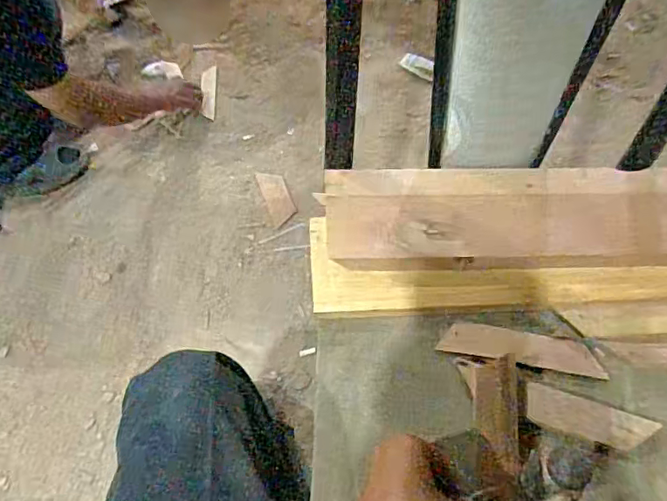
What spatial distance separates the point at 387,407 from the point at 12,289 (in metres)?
0.804

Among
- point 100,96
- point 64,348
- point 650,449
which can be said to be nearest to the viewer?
point 650,449

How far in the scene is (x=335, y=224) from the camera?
53.1 cm

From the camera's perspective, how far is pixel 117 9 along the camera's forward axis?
1359mm

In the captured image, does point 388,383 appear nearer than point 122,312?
Yes

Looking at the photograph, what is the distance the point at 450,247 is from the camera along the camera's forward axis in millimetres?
526

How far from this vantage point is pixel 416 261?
52.1cm

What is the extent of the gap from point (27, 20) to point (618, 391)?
1.163 meters

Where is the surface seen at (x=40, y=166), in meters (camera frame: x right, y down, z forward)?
(-0.598, -0.171, 1.091)

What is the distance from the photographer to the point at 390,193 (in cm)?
55.7

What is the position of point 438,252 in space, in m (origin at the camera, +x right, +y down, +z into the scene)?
(0.104, 0.002, 0.524)

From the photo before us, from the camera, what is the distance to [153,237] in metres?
1.061

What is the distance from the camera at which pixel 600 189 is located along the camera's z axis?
576 mm

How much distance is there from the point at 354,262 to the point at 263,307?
502mm

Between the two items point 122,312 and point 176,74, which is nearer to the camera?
point 122,312

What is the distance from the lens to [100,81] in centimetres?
119.2

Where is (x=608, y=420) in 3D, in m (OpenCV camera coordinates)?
(0.244, 0.150, 0.471)

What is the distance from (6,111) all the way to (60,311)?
41.8 cm

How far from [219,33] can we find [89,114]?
1.344 feet

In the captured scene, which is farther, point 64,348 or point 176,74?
point 176,74

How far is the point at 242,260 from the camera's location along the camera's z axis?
3.418 feet

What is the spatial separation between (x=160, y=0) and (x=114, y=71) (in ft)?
0.869

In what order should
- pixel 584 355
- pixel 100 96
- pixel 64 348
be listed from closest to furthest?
pixel 584 355 < pixel 64 348 < pixel 100 96
